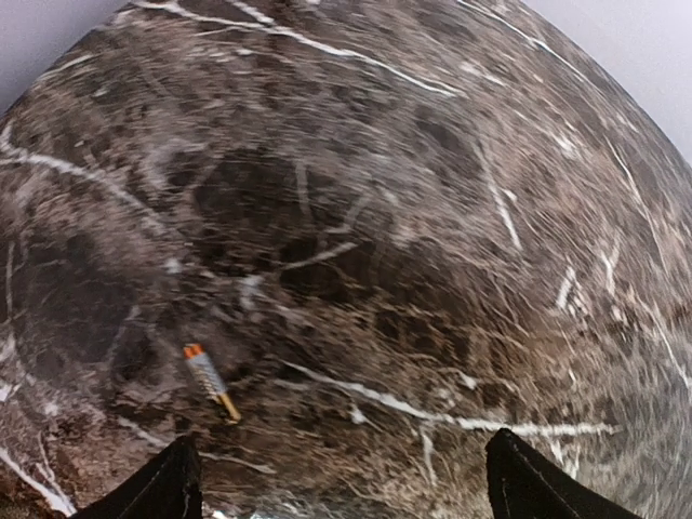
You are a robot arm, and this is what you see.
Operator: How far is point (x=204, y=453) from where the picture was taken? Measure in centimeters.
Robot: 15.9 centimeters.
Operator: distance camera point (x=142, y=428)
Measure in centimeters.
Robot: 15.4 centimeters.
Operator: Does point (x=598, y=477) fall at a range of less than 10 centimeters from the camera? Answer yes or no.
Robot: No.
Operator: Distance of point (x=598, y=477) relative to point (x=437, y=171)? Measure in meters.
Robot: 0.271 meters.
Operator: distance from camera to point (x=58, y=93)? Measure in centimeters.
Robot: 19.0 centimeters.
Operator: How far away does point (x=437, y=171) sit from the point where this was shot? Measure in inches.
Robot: 9.4 inches.
